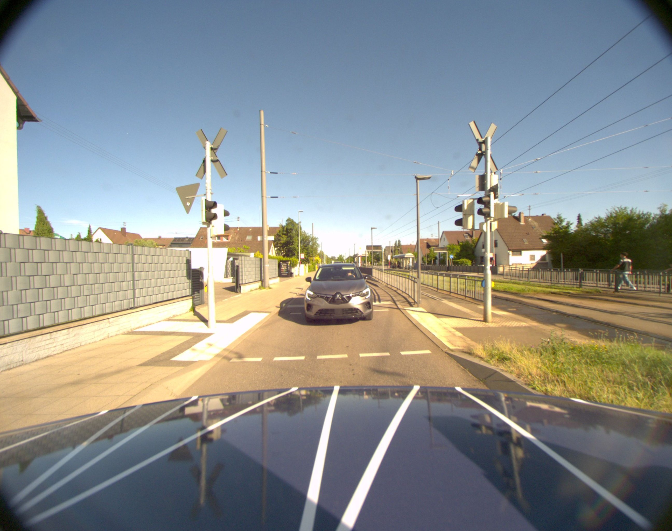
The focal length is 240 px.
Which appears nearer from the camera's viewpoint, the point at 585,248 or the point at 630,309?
the point at 630,309

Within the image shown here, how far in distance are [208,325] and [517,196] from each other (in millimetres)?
17747

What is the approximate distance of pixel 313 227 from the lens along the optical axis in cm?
5308

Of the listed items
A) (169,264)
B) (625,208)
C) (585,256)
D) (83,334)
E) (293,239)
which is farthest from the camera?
(293,239)

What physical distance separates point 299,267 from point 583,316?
25.7 metres

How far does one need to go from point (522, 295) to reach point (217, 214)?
12396mm

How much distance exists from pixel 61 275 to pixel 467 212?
823 cm

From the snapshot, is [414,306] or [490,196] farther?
[414,306]

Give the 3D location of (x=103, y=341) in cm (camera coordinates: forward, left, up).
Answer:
(461, 458, -142)

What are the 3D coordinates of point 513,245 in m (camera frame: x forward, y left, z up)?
(38.97, -29.07, 3.70)

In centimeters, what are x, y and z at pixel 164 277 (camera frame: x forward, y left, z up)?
(638, 468, -25)

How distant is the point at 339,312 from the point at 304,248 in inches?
1447

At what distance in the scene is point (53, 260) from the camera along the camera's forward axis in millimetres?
3897

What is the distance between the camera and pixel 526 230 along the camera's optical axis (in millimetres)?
41459

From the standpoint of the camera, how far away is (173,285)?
6.73 m

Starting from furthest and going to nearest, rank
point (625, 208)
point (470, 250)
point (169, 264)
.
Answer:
point (470, 250) > point (625, 208) > point (169, 264)

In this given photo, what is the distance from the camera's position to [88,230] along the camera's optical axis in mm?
57499

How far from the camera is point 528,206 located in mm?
43502

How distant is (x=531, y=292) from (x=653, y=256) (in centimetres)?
1711

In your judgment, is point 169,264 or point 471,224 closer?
point 471,224

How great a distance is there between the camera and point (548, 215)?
144ft

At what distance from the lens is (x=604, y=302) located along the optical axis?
8.77 metres

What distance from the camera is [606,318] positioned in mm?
6552
